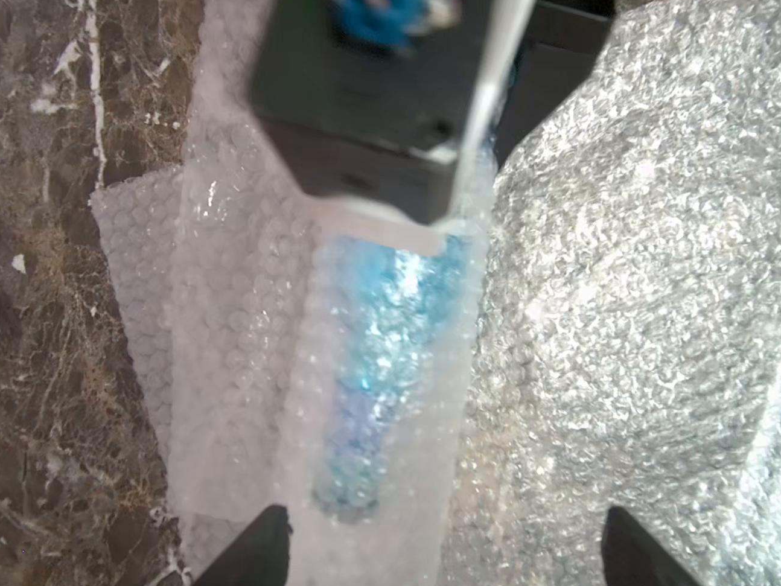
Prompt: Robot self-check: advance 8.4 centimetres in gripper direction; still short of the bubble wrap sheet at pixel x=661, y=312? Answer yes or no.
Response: Yes

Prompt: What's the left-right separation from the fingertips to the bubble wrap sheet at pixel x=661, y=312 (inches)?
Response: For the bubble wrap sheet at pixel x=661, y=312: 4 inches to the right.

